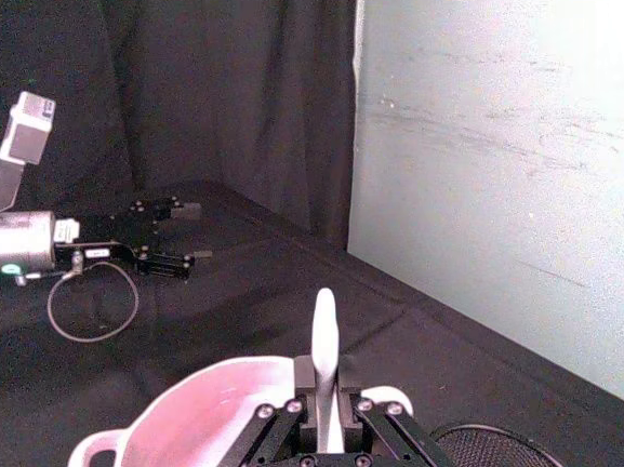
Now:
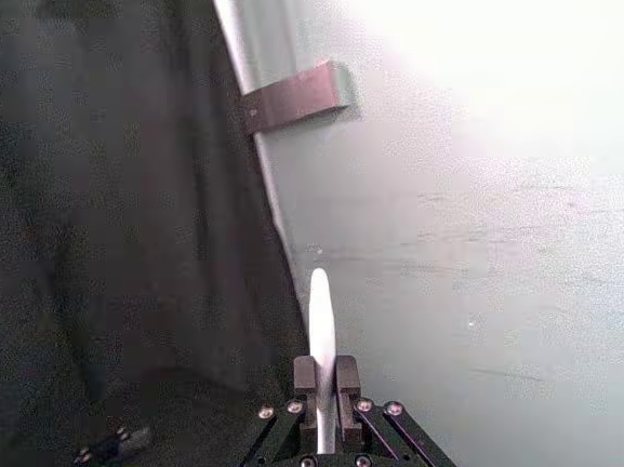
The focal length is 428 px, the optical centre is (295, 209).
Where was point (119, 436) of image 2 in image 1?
[172, 202]
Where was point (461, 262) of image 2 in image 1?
[550, 147]
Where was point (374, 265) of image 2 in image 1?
[448, 132]
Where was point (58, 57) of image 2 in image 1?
out of view
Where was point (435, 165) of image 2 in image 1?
[568, 28]
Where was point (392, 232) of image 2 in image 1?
[482, 100]
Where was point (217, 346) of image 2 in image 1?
[261, 174]
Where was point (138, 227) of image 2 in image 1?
[213, 26]
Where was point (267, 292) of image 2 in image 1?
[324, 135]
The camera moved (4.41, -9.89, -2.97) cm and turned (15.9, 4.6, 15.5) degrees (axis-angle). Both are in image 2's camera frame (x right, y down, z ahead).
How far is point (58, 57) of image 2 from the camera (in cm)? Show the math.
In image 1: out of view, so can't triangulate
Depth ≈ 81.6 cm
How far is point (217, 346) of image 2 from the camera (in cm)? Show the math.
In image 1: (261, 174)
Lens distortion: small
Corrected for the turn = (261, 174) rotated by (-15.9, -4.6, -15.5) degrees = (233, 308)
Parallax in y = 308 − 346 = -38 px
Pixels from centre = 308 − 209 = 99 px
Depth = (focal length × move down − pixels from centre × move ahead) / parallax = (428 × (-9.89) − 99 × (-2.97)) / (-38) = (-4232.92 − (-294.03)) / (-38) = -3938.89 / (-38) = 103.7 cm
